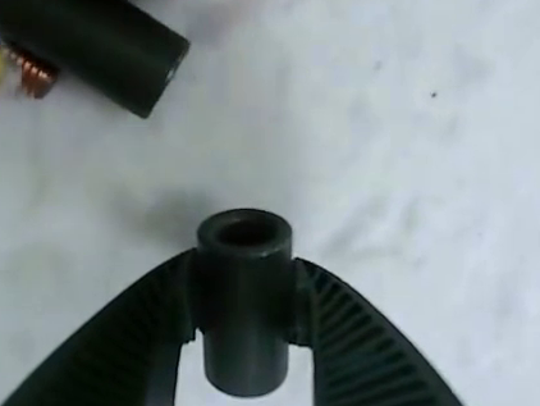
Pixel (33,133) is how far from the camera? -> 4.8 in or so.
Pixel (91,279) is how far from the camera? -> 5.3 in or so.
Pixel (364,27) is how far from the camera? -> 4.8 in or so.
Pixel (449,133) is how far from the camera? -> 5.2 in or so.
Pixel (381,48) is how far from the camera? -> 4.9 in or so.
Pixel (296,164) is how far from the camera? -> 5.1 in or so.
